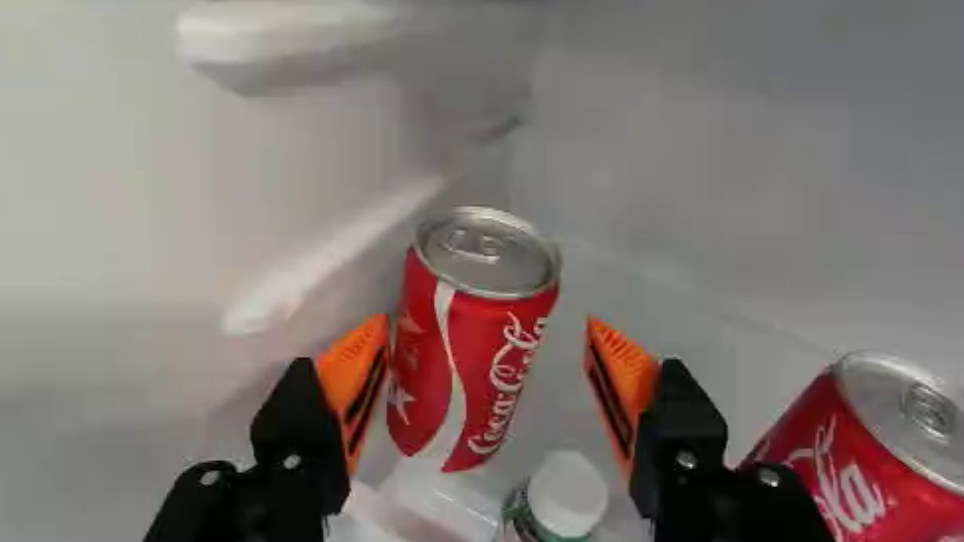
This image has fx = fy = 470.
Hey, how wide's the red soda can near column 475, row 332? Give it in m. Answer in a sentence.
The breadth of the red soda can near column 475, row 332 is about 0.052 meters.

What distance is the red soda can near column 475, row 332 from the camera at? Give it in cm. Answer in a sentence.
From the lens, the red soda can near column 475, row 332 is about 15.5 centimeters away.

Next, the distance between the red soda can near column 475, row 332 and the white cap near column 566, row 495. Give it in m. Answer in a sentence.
The distance from the red soda can near column 475, row 332 to the white cap near column 566, row 495 is 0.137 meters.

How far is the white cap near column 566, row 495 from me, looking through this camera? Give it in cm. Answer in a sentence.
From the lens, the white cap near column 566, row 495 is about 24.1 centimeters away.

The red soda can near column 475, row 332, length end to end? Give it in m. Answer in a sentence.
End to end, the red soda can near column 475, row 332 spans about 0.106 meters.

